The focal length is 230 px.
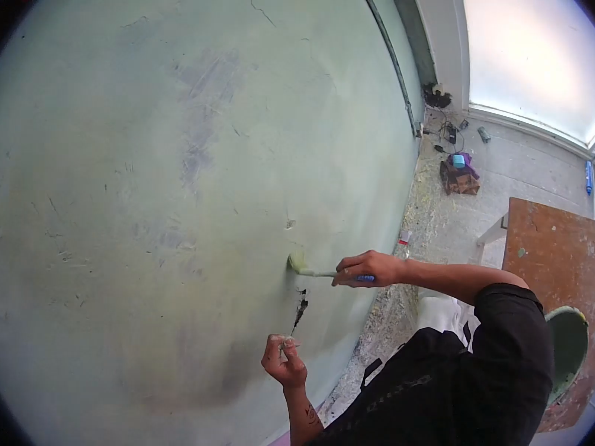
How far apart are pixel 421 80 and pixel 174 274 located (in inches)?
64.74

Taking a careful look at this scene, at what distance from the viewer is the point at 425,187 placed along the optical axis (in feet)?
4.398

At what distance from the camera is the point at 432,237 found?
126.1 cm

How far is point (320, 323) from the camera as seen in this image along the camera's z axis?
72.9cm

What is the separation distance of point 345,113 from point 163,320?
0.587 meters

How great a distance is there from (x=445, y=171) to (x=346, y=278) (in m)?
1.279

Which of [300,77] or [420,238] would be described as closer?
[300,77]

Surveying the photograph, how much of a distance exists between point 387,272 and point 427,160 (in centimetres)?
131.9

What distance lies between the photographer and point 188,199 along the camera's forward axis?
10.93 inches

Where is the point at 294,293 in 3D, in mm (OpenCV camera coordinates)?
(-7, 179, 559)

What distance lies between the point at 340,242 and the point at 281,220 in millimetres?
297

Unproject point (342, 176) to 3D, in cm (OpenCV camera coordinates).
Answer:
(11.7, -12.4, 58.7)

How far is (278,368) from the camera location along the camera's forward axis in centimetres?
33.0

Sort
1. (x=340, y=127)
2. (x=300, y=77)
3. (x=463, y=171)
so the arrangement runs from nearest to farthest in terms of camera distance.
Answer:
(x=300, y=77), (x=340, y=127), (x=463, y=171)

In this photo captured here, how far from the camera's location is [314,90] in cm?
40.9

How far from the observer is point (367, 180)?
0.731 m

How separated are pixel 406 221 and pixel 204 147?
1371 millimetres

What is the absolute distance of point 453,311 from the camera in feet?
1.812

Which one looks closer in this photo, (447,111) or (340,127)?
(340,127)

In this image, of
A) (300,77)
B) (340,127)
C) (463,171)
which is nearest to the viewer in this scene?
(300,77)

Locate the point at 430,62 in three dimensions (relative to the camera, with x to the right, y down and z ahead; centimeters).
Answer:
(78.0, -96.0, 93.0)

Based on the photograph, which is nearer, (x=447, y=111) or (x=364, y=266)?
(x=364, y=266)

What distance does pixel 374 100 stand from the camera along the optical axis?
635mm
